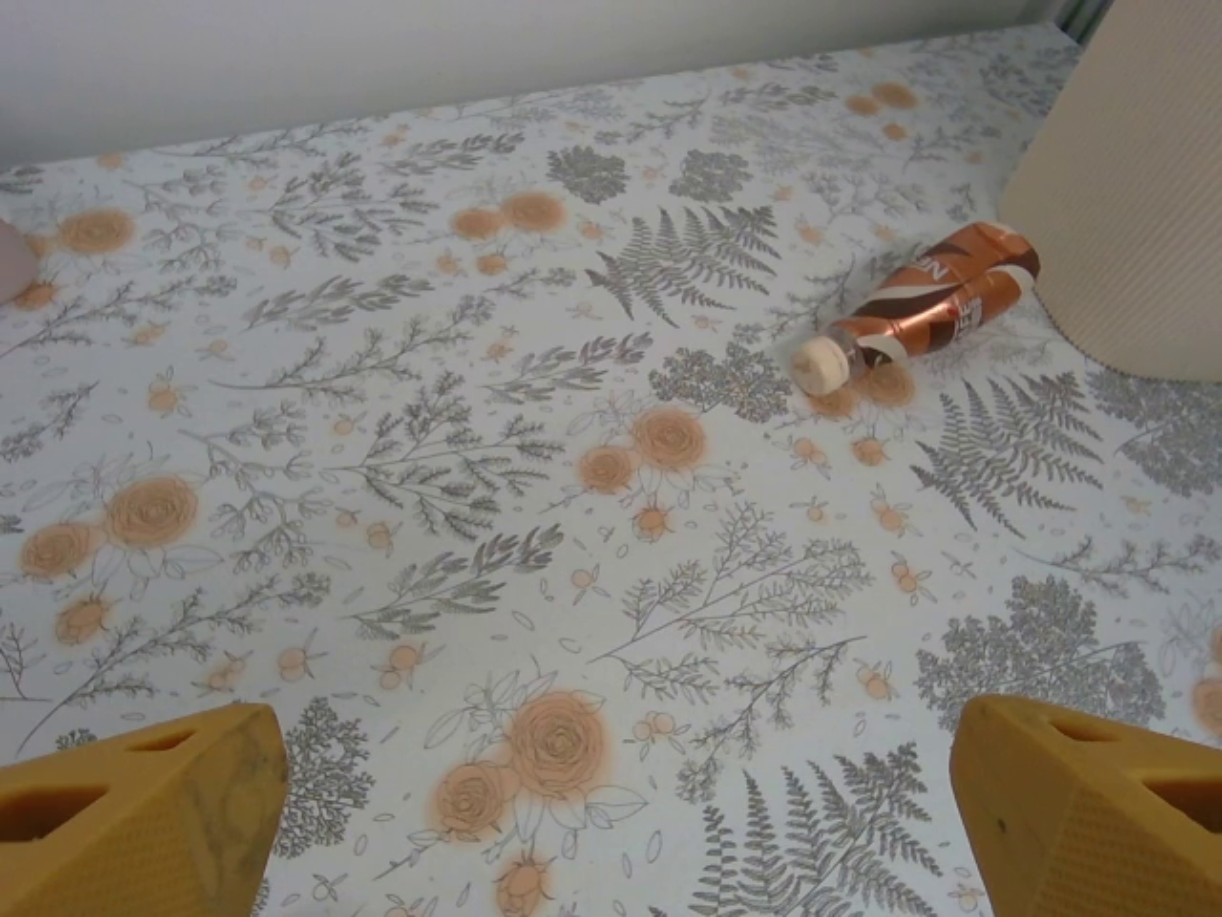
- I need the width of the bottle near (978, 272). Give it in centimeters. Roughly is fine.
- 5 centimeters
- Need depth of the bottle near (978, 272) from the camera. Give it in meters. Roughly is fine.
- 0.44 meters
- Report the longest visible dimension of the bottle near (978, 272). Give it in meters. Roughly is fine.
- 0.17 meters
